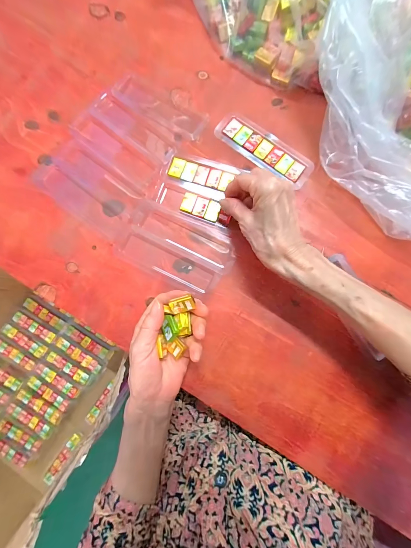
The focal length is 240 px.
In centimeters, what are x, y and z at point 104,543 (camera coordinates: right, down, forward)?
(-10.8, 28.9, 26.2)

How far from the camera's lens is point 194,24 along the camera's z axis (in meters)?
0.365

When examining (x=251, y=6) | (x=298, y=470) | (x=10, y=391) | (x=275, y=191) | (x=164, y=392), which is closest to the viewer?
(x=275, y=191)

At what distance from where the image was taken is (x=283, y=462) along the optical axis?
296 millimetres

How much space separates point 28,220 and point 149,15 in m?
0.358

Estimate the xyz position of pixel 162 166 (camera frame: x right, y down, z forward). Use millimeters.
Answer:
(-59, -147, 334)

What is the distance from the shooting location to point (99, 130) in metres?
0.347

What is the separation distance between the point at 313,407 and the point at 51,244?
1.294 ft

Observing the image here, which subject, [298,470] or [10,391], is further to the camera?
[10,391]

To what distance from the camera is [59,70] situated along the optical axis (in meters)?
0.364

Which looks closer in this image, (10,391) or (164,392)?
(164,392)

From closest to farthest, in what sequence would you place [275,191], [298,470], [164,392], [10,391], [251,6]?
[275,191] → [164,392] → [298,470] → [251,6] → [10,391]

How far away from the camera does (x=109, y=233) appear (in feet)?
1.066

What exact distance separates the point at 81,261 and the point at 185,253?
137mm

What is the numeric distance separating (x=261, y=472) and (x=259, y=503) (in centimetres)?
2.8

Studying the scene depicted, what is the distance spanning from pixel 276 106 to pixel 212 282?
0.268 meters

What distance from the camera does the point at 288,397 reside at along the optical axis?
0.292 meters

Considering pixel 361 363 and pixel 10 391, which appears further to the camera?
pixel 10 391

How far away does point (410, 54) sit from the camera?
0.291 metres

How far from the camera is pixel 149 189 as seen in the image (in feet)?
1.083

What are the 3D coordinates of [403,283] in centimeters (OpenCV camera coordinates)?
(25.4, 1.3, 31.3)

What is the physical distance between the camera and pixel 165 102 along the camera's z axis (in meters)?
0.352

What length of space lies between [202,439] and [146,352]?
17.7cm
